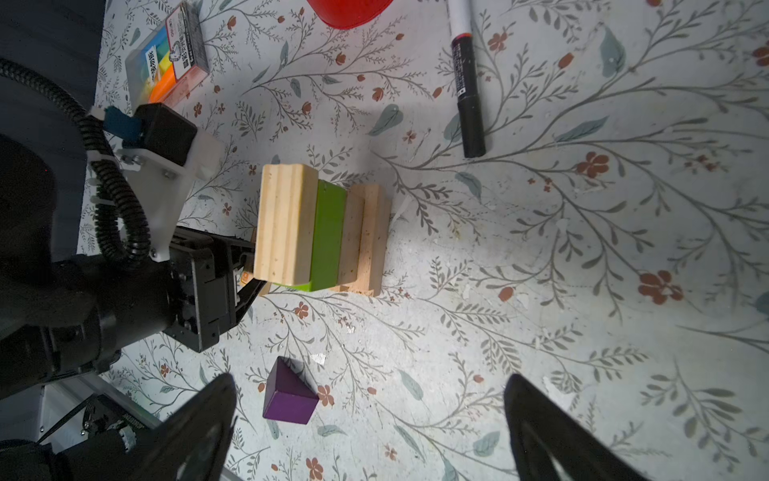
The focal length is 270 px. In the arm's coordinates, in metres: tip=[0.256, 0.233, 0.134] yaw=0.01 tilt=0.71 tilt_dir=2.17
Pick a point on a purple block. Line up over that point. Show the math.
Purple block: pixel (289, 398)
Spot straight below the gripper: (437, 321)
Offset right in the image: about -0.126 m
Offset up in the image: about -0.069 m
Image right, in the arm's axes = (cos(yaw), sin(yaw)) = (cos(0.01), sin(0.01)) = (1.000, 0.010)
Image up, in the arm's axes = (-sin(yaw), cos(yaw)) = (-0.010, 1.000)
Move = offset right * image right + offset up * image up = -0.126 * (1.000, 0.010) + (-0.069) * (-0.010, 1.000) = (-0.125, -0.070) m
Target = tip + move = (0.256, 0.233) + (-0.125, -0.070) = (0.131, 0.163) m
Distance to move = sqrt((-0.125)^2 + (-0.070)^2) = 0.143 m
Lined up already (within 0.02 m)? 0.143 >= 0.02, so no
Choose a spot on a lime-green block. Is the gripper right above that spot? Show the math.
Lime-green block: pixel (332, 196)
Spot straight below the gripper: (437, 321)
Offset right in the image: about -0.044 m
Offset up in the image: about 0.078 m
Image right, in the arm's axes = (cos(yaw), sin(yaw)) = (cos(0.01), sin(0.01)) = (1.000, 0.010)
Image up, in the arm's axes = (-sin(yaw), cos(yaw)) = (-0.010, 1.000)
Move = offset right * image right + offset up * image up = -0.044 * (1.000, 0.010) + 0.078 * (-0.010, 1.000) = (-0.045, 0.078) m
Target = tip + move = (0.256, 0.233) + (-0.045, 0.078) = (0.211, 0.311) m
Distance to move = sqrt((-0.045)^2 + 0.078^2) = 0.090 m
Lined up (within 0.02 m)? 0.090 >= 0.02, so no
